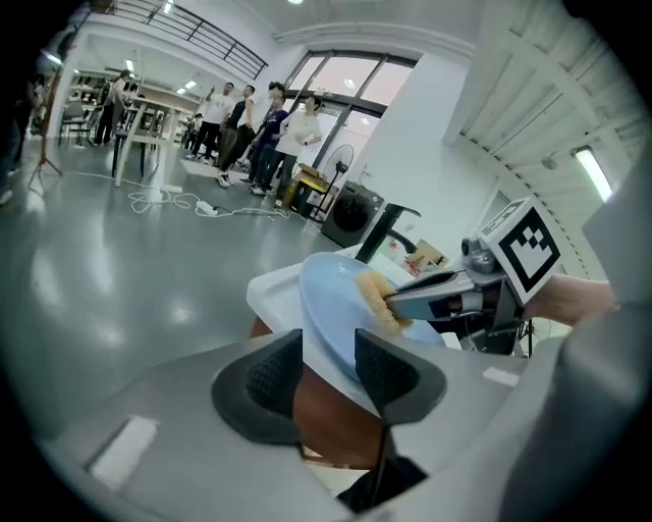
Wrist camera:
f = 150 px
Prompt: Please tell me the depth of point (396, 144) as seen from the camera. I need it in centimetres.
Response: Point (396, 144) appears at a camera distance of 212.6 cm.

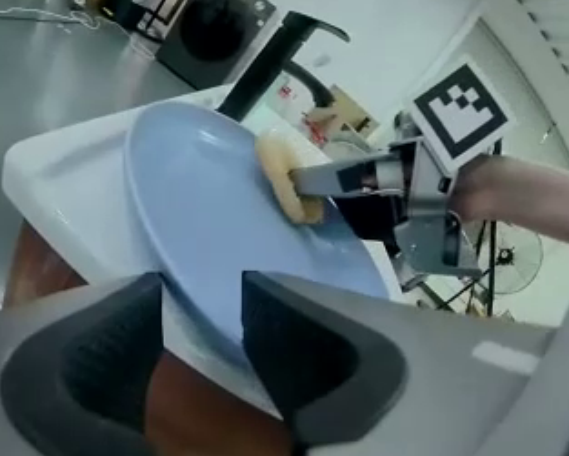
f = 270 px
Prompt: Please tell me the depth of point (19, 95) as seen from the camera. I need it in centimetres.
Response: Point (19, 95) appears at a camera distance of 56.7 cm.

